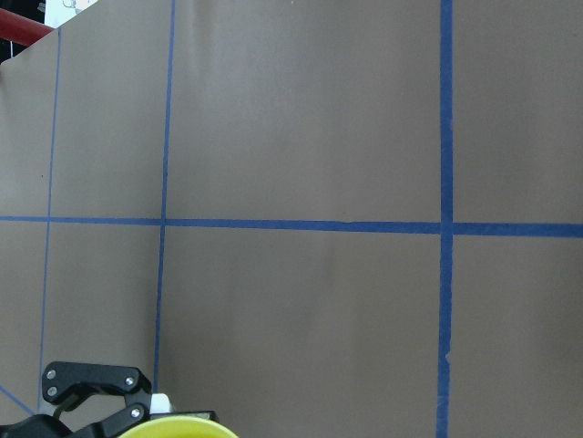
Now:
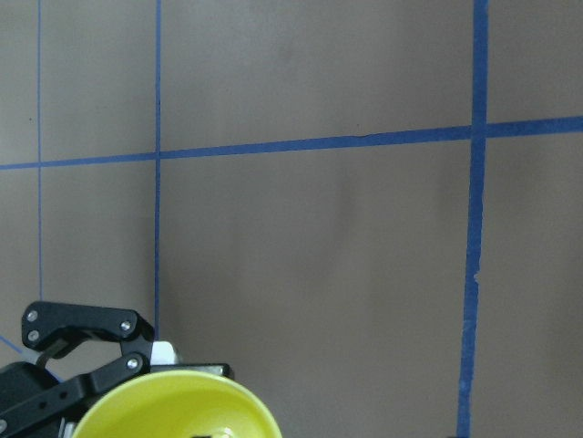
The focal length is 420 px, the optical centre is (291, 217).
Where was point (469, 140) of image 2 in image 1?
[439, 235]
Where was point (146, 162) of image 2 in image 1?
[151, 227]
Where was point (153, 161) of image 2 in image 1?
[158, 226]
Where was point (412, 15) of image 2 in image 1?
[390, 123]
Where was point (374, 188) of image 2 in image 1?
[359, 270]
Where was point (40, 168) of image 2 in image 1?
[49, 222]
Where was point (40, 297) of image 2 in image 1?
[41, 347]
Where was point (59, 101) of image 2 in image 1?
[71, 163]
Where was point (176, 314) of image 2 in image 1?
[174, 373]
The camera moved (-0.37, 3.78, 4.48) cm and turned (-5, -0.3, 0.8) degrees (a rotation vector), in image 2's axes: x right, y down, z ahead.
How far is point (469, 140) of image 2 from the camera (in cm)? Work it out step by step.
Match in image 1: (439, 235)
Lens distortion: small
With the camera's turn undone = (439, 235) rotated by (5, 0.3, -0.8) degrees = (442, 196)
Parallax in y = 196 - 140 = 56 px
Pixels from centre = 196 - 217 = -21 px
Depth = (focal length * move down - pixels from centre * move ahead) / parallax = (420 * 3.78 - (-21) * 4.48) / 56 = (1587.6 - (-94.08)) / 56 = 1681.68 / 56 = 30.0 cm
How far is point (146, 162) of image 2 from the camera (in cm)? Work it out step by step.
Match in image 1: (151, 227)
Lens distortion: small
With the camera's turn undone = (151, 227) rotated by (5, 0.3, -0.8) degrees = (153, 192)
Parallax in y = 192 - 162 = 30 px
Pixels from centre = 192 - 217 = -25 px
Depth = (focal length * move down - pixels from centre * move ahead) / parallax = (420 * 3.78 - (-25) * 4.48) / 30 = (1587.6 - (-112)) / 30 = 1699.6 / 30 = 56.7 cm
